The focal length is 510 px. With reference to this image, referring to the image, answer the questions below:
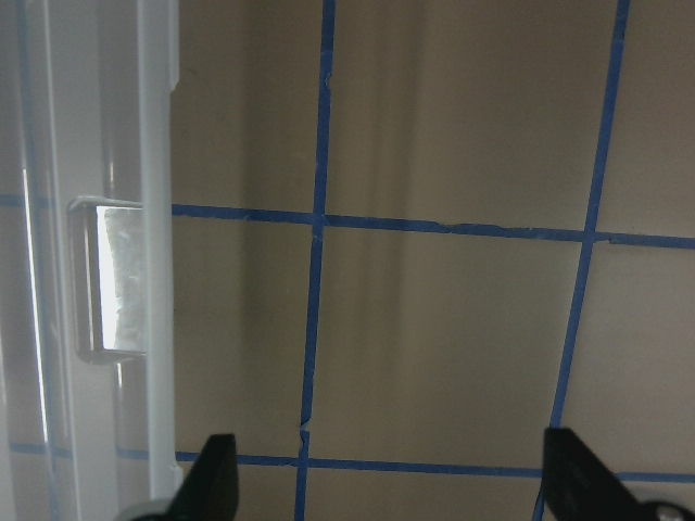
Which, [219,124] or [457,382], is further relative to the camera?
[457,382]

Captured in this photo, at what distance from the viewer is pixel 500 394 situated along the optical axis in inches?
18.81

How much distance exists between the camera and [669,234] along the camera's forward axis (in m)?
0.445

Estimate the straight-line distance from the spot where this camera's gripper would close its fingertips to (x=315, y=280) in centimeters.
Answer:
29.5

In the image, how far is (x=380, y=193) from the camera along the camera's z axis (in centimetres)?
43.2

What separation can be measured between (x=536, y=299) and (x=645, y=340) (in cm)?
11.3

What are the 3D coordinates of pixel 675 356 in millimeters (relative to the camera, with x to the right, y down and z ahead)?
(306, 90, 472)

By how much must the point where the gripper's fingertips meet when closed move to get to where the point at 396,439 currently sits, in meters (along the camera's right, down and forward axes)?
(0.034, 0.114, 0.327)

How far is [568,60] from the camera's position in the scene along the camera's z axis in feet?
1.343

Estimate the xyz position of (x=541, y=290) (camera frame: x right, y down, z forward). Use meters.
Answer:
(0.172, 0.027, 0.454)

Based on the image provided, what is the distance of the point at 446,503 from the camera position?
50.4 centimetres

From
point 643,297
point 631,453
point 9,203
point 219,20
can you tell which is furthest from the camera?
point 631,453

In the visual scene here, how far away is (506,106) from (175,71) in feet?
0.891

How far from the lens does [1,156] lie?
41.9 centimetres

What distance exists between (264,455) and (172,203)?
0.832ft

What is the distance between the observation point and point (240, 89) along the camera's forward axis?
41.1cm

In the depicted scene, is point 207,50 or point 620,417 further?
point 620,417

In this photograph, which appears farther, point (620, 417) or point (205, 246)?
point (620, 417)

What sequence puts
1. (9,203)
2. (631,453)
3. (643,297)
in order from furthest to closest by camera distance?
(631,453) > (643,297) > (9,203)

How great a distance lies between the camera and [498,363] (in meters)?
0.470

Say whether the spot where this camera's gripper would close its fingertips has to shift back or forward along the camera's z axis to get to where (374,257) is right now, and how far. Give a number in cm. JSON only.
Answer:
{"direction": "forward", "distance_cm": 28.5}

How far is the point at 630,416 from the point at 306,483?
0.320 m

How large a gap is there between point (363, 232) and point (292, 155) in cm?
8.9

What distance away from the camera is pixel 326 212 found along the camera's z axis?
435 millimetres

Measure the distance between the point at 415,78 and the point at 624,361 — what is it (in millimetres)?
323

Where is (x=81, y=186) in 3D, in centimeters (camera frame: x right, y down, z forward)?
(-22.6, -6.3, 42.6)

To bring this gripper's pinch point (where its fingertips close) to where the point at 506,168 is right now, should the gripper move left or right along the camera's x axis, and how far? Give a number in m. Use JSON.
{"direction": "right", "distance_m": 0.121}
